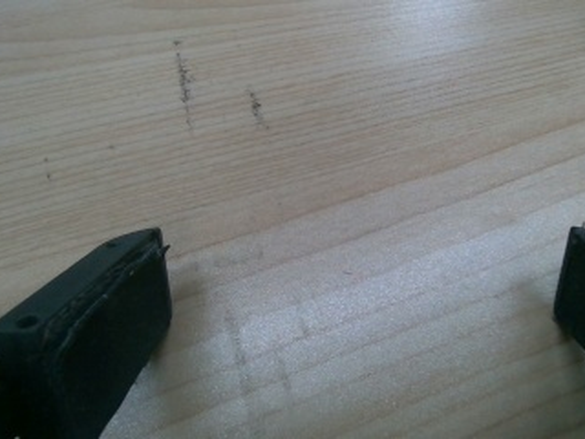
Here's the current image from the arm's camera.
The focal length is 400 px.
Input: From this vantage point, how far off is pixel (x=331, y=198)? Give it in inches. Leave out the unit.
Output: 4.4
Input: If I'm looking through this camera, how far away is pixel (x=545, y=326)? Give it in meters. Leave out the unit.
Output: 0.091
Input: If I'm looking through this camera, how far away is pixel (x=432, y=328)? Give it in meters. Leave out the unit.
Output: 0.093
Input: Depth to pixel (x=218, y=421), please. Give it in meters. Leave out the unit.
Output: 0.089
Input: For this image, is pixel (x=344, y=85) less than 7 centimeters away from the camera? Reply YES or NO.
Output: NO
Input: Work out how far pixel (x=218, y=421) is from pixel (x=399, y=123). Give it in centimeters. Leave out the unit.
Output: 9.5
